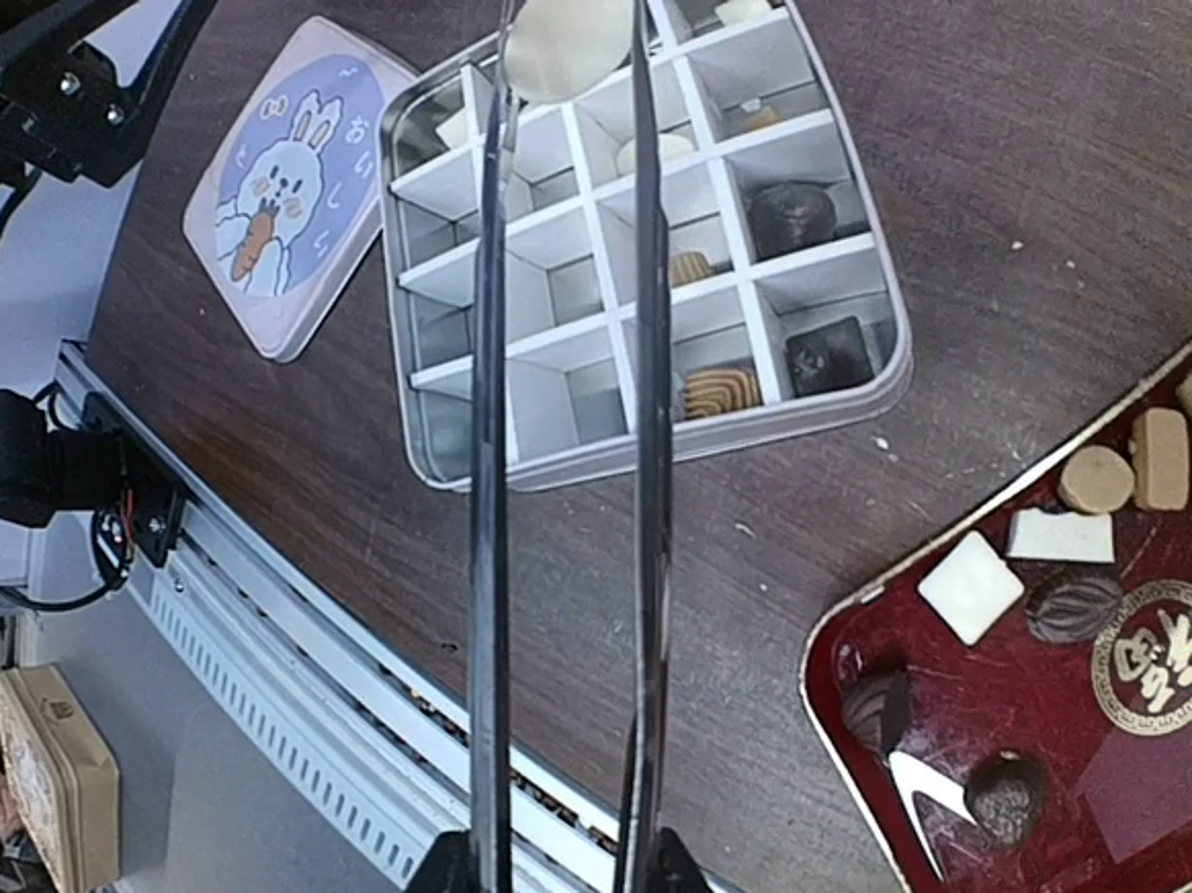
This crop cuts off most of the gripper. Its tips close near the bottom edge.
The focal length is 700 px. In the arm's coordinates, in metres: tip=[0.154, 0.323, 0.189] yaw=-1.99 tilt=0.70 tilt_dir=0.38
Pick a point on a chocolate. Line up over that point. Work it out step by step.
Chocolate: at (1076, 603)
Where the gripper would land: (558, 858)
Error right in the picture ≈ 0.099 m
Error up in the picture ≈ 0.018 m
Picture right, in the arm's axes = (cos(yaw), sin(yaw)) = (cos(-1.99), sin(-1.99)) = (-0.407, -0.913)
Picture up, in the arm's axes = (-sin(yaw), cos(yaw)) = (0.913, -0.407)
Move = error right × picture right + error up × picture up = 0.099 × (-0.407, -0.913) + 0.018 × (0.913, -0.407) = (-0.024, -0.098) m
Goal = tip + move = (0.154, 0.323) + (-0.024, -0.098) = (0.130, 0.225) m
Distance to move = √((-0.024)² + (-0.098)²) = 0.101 m
Lined up before the move (within 0.02 m)? 0.101 ≥ 0.02, so no
